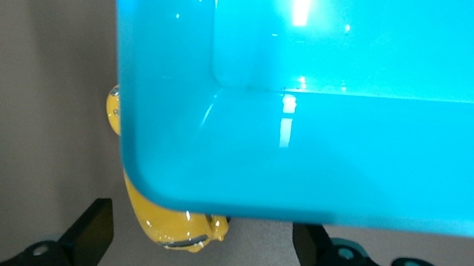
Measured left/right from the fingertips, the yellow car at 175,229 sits 0.014 m to the left.
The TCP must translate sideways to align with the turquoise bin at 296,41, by 0.049 m to the right.
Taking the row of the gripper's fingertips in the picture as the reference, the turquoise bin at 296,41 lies above it.
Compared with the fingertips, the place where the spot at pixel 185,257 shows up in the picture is lower.
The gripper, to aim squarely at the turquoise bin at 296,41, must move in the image up.
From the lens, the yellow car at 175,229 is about 0.159 m away.
